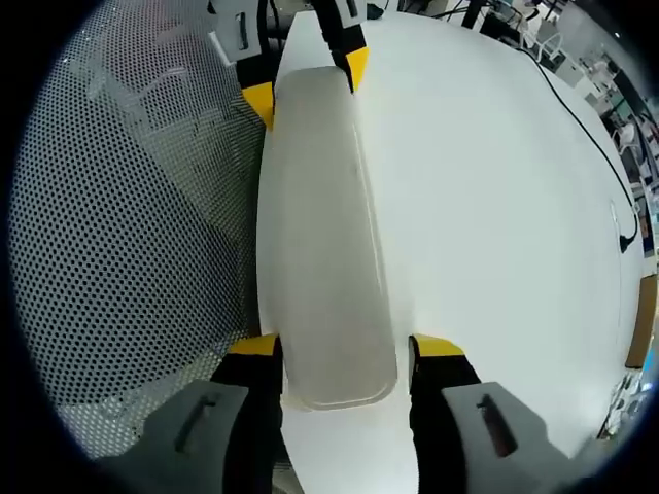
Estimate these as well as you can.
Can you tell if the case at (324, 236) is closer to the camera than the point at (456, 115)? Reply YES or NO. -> YES.
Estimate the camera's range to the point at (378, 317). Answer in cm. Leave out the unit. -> 9.5
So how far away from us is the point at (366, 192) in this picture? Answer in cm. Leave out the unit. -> 10.7
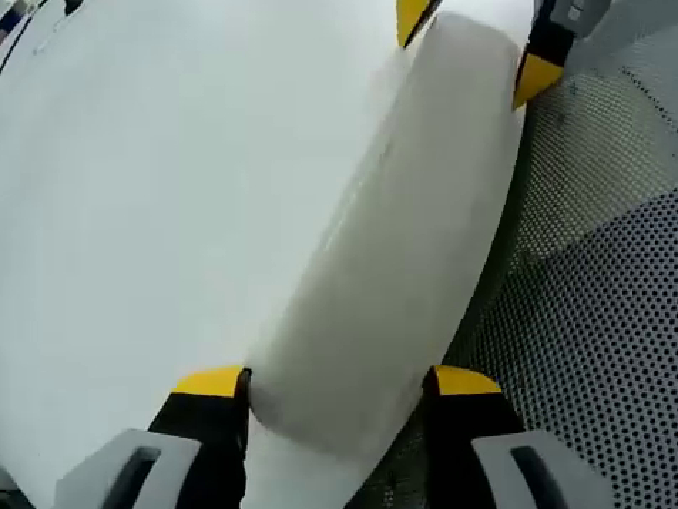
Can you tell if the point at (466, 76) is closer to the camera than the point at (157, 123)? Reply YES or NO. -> YES.
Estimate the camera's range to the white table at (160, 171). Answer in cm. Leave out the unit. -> 14.3
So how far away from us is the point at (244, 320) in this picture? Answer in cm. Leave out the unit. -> 13.0
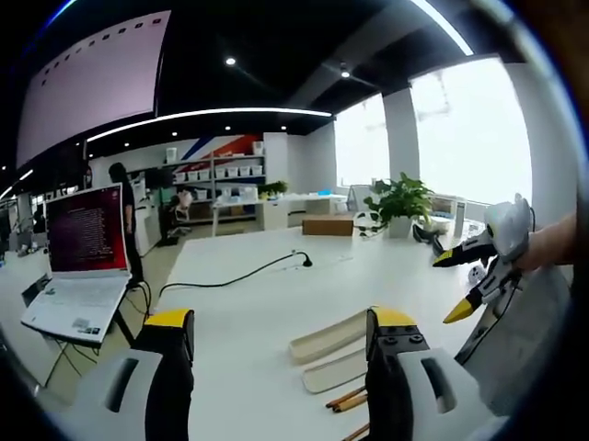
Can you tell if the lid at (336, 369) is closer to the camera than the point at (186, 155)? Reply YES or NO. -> YES.
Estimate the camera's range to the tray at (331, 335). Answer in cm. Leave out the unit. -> 36.1
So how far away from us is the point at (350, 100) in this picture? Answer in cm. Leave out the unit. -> 378.4
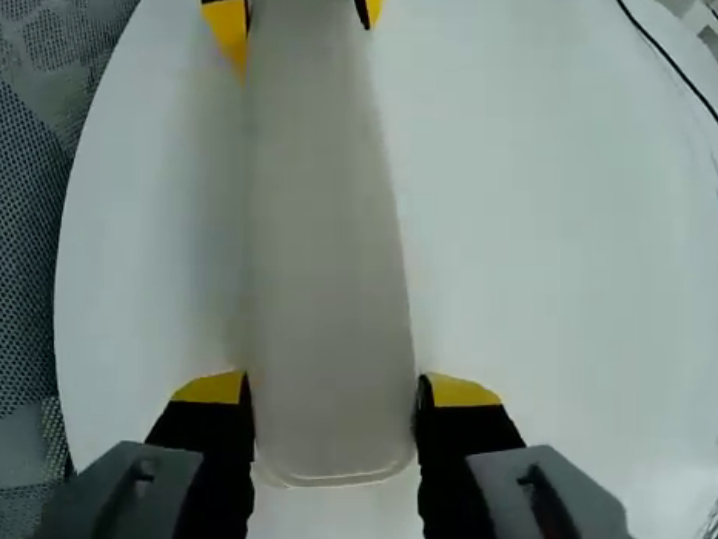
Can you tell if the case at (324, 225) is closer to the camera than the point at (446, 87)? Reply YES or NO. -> YES.
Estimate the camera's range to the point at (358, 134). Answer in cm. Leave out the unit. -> 11.0
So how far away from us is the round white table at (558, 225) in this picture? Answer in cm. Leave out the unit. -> 14.8
